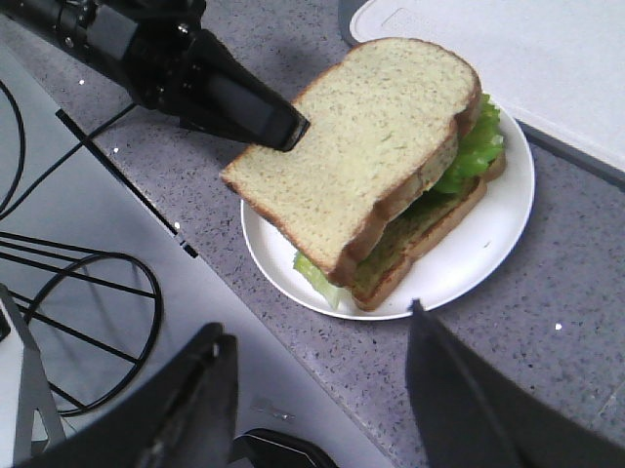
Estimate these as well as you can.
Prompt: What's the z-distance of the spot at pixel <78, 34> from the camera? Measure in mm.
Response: 280 millimeters.

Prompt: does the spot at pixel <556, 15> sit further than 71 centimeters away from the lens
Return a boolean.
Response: False

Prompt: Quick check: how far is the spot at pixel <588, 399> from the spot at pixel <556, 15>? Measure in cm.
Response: 26.1 centimeters.

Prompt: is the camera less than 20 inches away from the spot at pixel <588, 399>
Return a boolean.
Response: True

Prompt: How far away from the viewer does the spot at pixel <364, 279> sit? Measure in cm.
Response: 27.1 centimeters.

